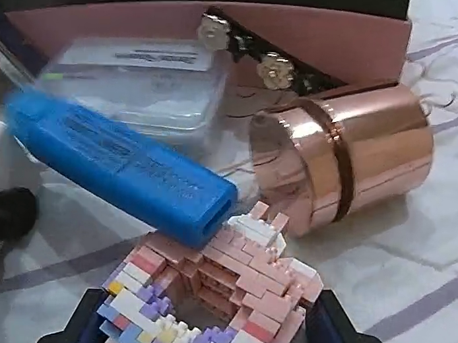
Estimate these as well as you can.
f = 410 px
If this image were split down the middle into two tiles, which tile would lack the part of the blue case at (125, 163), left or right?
Right.
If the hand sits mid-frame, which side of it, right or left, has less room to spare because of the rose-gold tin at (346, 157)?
Right.
